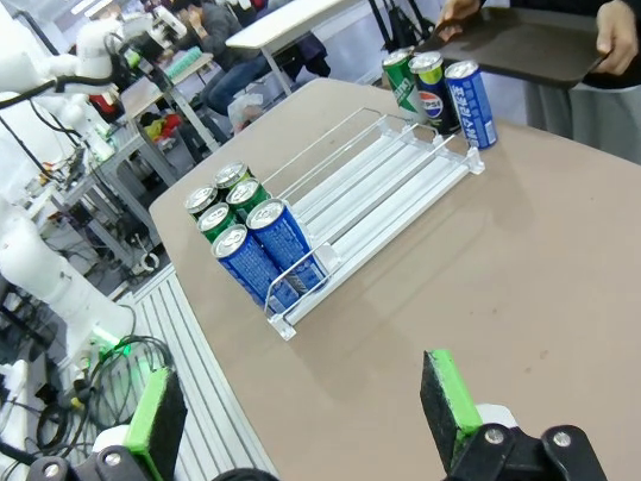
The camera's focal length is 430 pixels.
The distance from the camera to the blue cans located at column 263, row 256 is 20.3 in.
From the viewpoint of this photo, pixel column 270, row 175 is 34.6 in away.
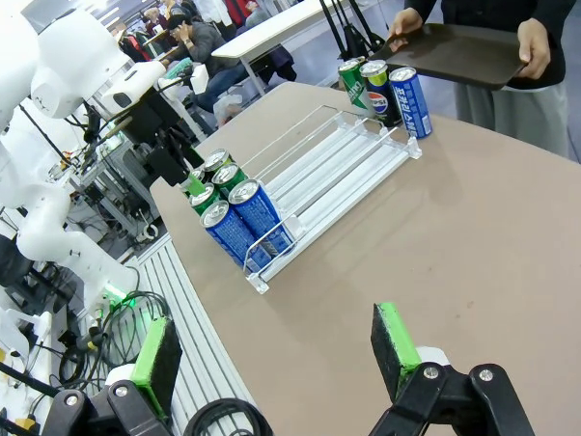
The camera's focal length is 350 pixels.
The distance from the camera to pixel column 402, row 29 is 30.8 in.
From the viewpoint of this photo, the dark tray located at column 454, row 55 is 26.1 in away.
